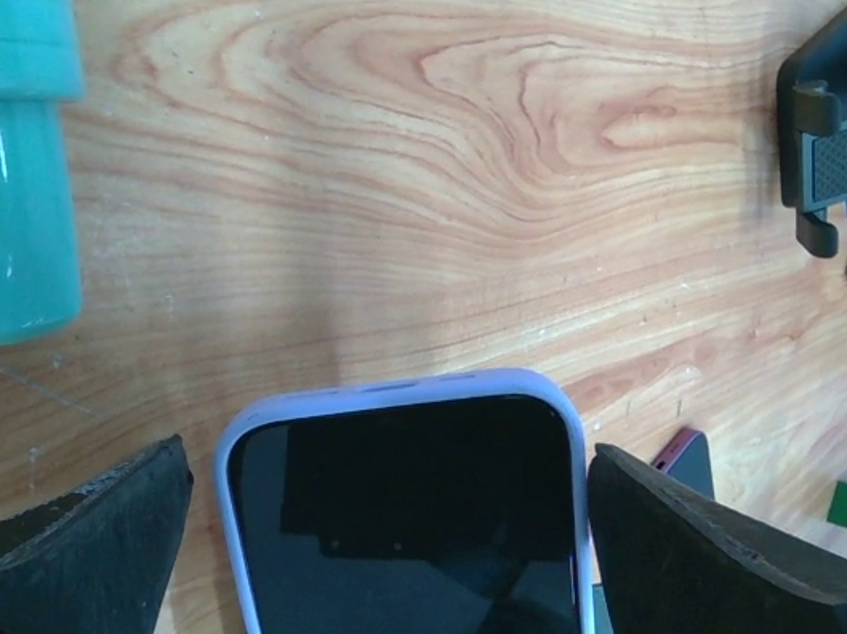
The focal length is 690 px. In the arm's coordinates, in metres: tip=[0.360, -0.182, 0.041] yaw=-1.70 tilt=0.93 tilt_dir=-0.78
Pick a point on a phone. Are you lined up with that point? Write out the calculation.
Phone: at (402, 484)
Going straight down, the gripper lands at: (387, 456)
Offset right in the image ≈ -0.003 m
Offset up in the image ≈ -0.003 m
Image right, in the arm's axes = (cos(yaw), sin(yaw)) = (cos(-1.70), sin(-1.70)) = (-0.129, -0.992)
Image up, in the arm's axes = (-sin(yaw), cos(yaw)) = (0.992, -0.129)
Move = offset right · image right + offset up · image up = -0.003 · (-0.129, -0.992) + (-0.003) · (0.992, -0.129) = (-0.003, 0.003) m
New position = tip + move = (0.360, -0.182) + (-0.003, 0.003) = (0.357, -0.179) m
Distance to move = √((-0.003)² + 0.003²) = 0.004 m
Lined up (within 0.02 m)? 0.004 < 0.02, so yes
